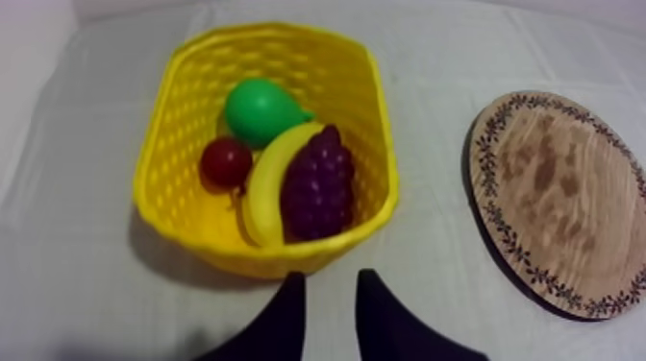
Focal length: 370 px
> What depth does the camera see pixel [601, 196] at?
34 centimeters
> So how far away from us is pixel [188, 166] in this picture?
32 centimeters
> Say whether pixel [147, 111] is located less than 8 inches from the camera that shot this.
no
